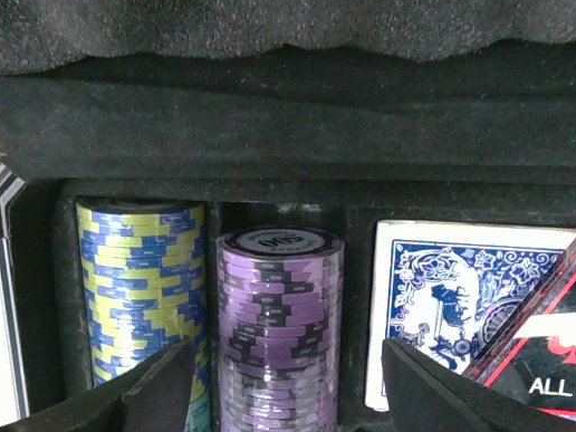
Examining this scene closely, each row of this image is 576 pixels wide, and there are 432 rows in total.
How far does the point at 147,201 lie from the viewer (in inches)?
5.75

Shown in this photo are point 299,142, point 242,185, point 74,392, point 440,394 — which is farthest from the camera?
point 74,392

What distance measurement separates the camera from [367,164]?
0.370ft

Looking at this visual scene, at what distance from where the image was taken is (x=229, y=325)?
0.147m

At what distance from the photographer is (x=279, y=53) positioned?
4.67 inches

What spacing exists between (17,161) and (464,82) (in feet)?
0.378

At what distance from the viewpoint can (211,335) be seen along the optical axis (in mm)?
166

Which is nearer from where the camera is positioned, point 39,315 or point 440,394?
point 440,394

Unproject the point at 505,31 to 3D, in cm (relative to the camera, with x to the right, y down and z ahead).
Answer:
(4.7, -4.0, 10.5)

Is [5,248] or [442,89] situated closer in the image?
[442,89]

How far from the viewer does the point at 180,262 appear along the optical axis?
0.486 feet

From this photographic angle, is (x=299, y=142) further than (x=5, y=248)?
No

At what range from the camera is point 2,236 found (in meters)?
0.144

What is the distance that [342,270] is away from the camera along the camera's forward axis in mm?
149

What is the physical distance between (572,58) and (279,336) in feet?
0.335

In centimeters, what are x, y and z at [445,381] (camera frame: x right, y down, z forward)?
(3.2, 3.4, 9.7)

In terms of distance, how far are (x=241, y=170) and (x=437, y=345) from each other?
0.085 meters

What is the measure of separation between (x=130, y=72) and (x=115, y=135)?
0.017 m

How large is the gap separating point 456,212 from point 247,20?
3.17 inches

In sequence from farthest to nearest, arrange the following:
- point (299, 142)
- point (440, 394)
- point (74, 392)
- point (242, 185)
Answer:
point (74, 392) > point (242, 185) > point (299, 142) > point (440, 394)

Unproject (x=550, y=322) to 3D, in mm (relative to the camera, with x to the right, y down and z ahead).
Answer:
(77, 31, 139)

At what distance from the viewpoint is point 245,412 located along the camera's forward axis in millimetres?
149

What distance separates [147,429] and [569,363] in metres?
0.121
